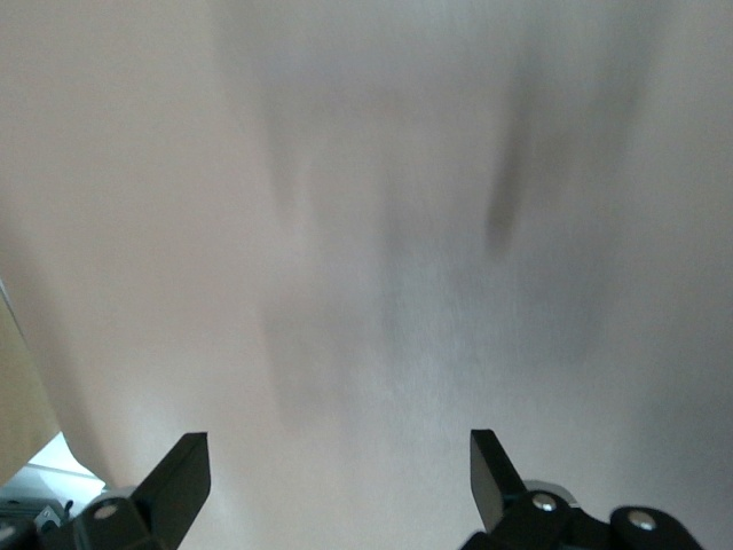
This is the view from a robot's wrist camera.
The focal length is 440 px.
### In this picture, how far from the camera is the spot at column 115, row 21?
17.6 cm

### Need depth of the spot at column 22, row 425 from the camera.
29.7 cm

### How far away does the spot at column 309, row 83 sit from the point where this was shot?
17.3 cm

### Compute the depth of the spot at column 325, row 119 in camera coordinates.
17.9 cm

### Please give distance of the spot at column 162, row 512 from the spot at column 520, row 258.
15.7 cm

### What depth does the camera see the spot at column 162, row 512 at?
11.6 cm

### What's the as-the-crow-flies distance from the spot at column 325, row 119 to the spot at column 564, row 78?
9.0 cm

